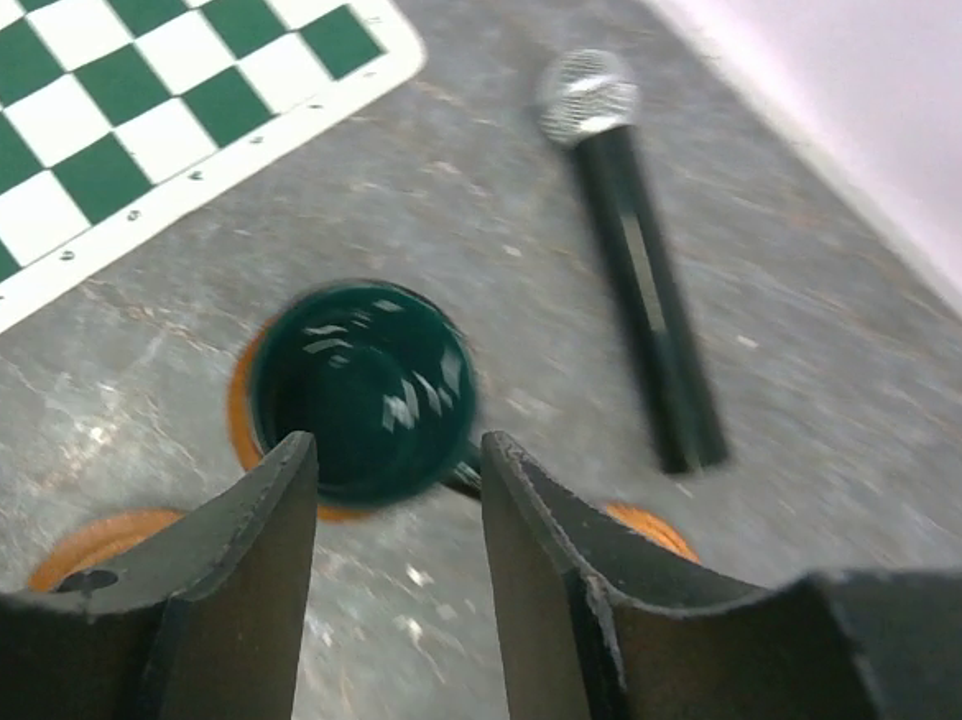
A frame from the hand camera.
What is the Euclidean distance from the gripper fingertips to the wooden coaster near (87, 541)? Report lengths in centimeters. Roughly is fine. Digits only. -> 22
